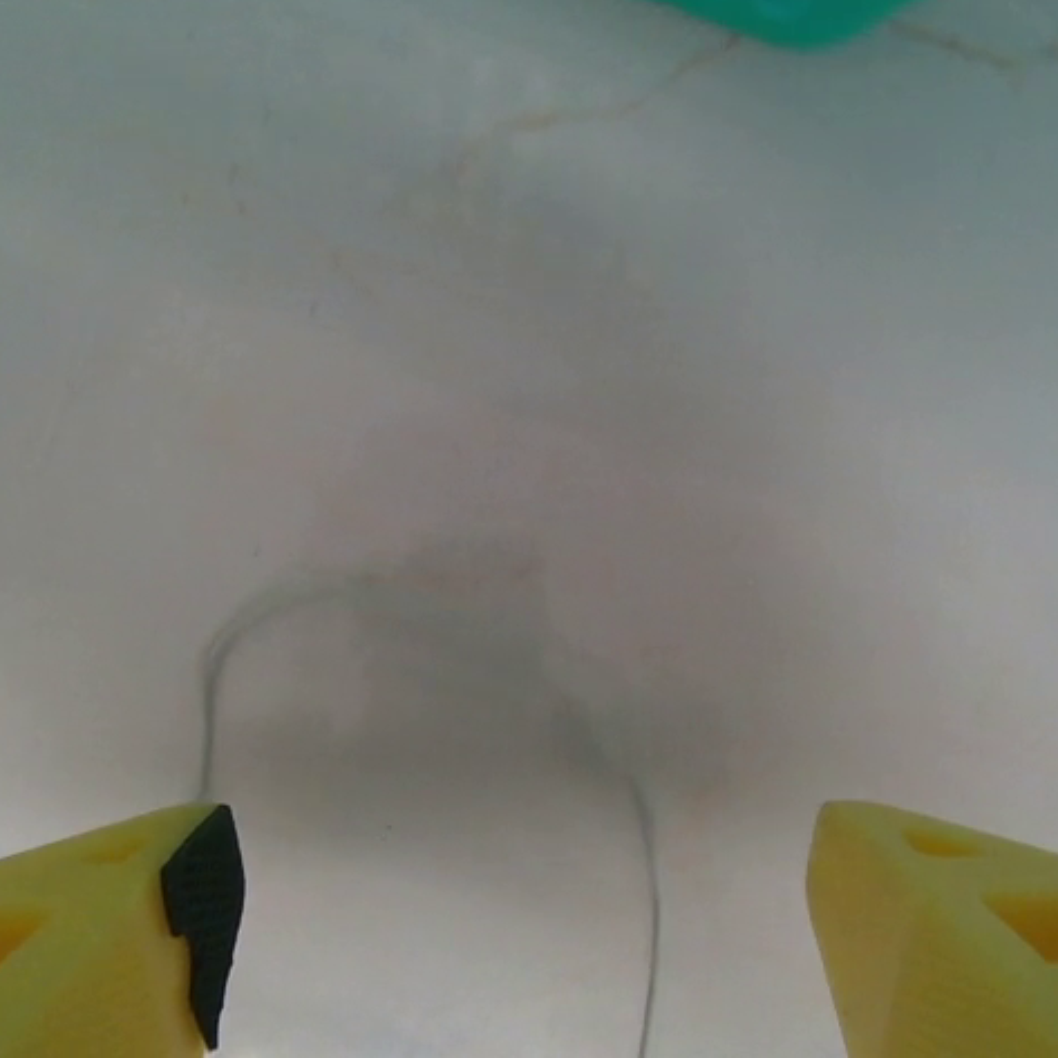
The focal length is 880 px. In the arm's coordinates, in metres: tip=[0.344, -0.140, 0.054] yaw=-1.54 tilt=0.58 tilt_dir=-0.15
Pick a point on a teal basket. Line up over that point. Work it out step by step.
Teal basket: at (792, 16)
Where the gripper would land: (494, 786)
Error right in the picture ≈ 0.043 m
Error up in the picture ≈ 0.111 m
Picture right, in the arm's axes = (cos(yaw), sin(yaw)) = (cos(-1.54), sin(-1.54)) = (0.031, -1.000)
Picture up, in the arm's axes = (-sin(yaw), cos(yaw)) = (1.000, 0.031)
Move = error right * picture right + error up * picture up = 0.043 * (0.031, -1.000) + 0.111 * (1.000, 0.031) = (0.112, -0.040) m
New position = tip + move = (0.344, -0.140) + (0.112, -0.040) = (0.456, -0.180) m
Length of the move = sqrt(0.112^2 + (-0.040)^2) = 0.119 m
Lined up before the move (within 0.02 m)? 0.119 >= 0.02, so no
